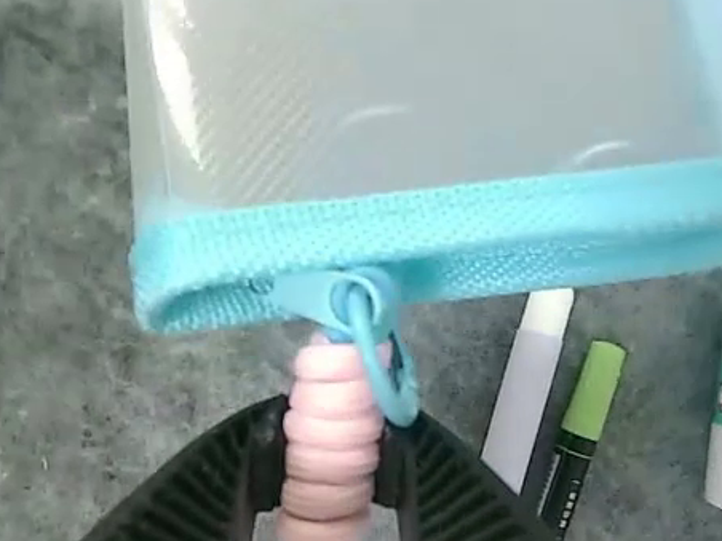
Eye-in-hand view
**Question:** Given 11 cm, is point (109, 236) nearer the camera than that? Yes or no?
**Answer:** No

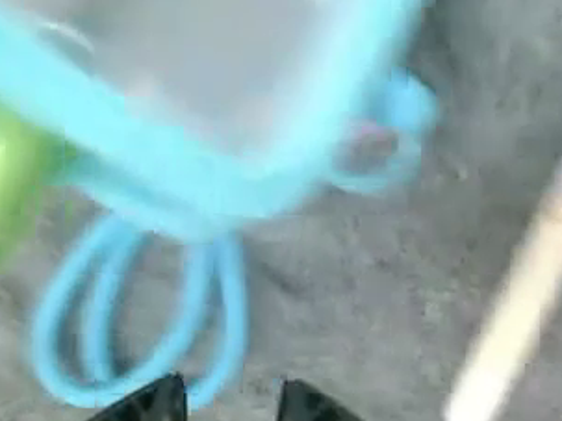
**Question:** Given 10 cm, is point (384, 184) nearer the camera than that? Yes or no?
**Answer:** No

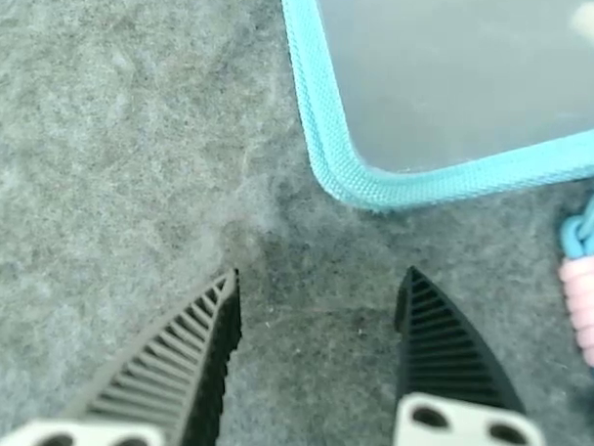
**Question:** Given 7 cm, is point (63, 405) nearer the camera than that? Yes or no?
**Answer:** No

